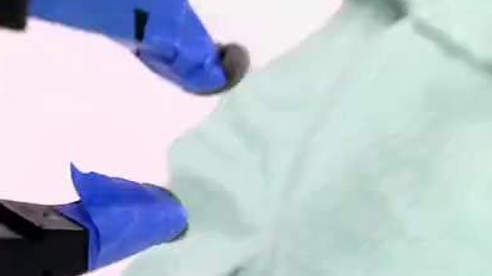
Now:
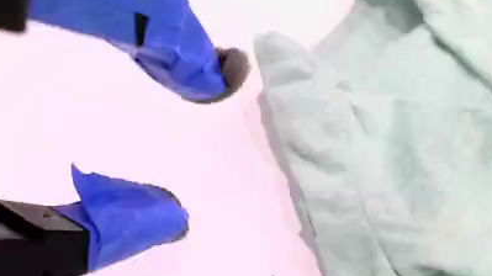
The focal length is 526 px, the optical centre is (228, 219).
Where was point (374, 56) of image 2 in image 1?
[361, 46]
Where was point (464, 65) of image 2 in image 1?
[444, 52]
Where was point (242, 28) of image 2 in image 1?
[236, 27]
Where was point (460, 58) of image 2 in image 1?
[441, 45]
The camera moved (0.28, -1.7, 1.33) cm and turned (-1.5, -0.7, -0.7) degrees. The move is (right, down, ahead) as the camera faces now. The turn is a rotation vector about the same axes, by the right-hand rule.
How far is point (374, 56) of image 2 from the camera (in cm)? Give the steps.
In image 1: (361, 46)
Lens distortion: too large to triangulate
Depth ≈ 25.0 cm
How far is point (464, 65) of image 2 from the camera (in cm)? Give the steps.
In image 1: (444, 52)
Lens distortion: too large to triangulate
Depth ≈ 22.0 cm
